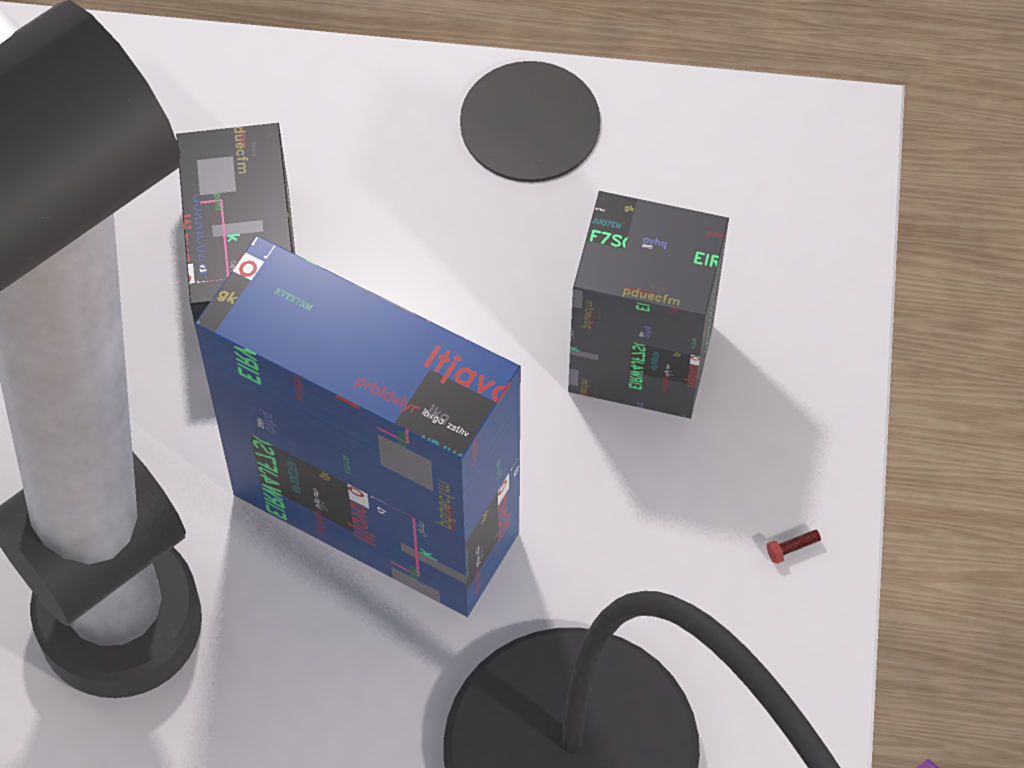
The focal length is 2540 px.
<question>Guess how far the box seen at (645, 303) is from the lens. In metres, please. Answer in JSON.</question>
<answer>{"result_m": 1.44}</answer>
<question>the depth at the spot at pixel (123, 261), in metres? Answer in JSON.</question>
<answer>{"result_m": 1.60}</answer>
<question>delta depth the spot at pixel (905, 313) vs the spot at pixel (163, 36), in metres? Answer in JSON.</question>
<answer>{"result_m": 0.76}</answer>
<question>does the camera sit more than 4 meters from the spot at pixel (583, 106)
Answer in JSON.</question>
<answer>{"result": false}</answer>
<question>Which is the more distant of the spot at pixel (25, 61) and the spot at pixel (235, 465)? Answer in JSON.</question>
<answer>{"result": "spot at pixel (235, 465)"}</answer>
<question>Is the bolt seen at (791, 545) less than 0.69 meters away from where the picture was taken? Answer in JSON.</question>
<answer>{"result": false}</answer>
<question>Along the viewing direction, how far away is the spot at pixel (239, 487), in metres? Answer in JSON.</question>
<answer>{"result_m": 1.51}</answer>
